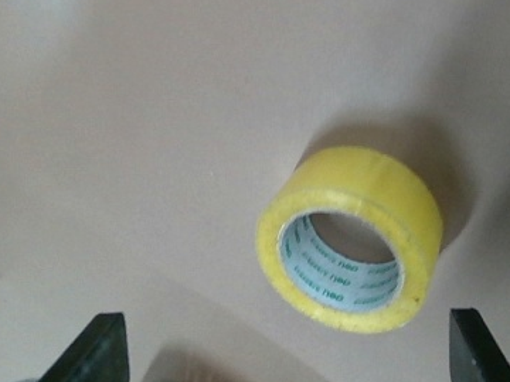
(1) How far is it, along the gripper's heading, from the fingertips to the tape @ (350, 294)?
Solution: about 18.4 centimetres
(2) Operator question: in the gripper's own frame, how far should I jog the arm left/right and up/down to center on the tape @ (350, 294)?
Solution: right 2.8 centimetres; down 7.6 centimetres
